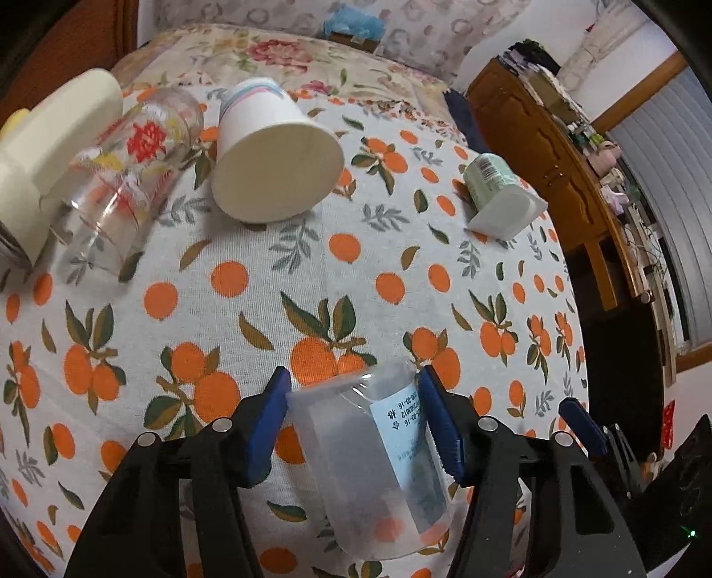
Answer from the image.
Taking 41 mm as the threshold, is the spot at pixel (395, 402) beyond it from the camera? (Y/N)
Y
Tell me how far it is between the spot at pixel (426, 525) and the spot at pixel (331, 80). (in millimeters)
1011 mm
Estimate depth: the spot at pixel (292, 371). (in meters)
0.136 m
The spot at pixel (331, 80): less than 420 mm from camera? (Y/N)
N
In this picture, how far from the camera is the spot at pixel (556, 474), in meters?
0.047 m
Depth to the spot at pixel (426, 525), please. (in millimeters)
79 mm
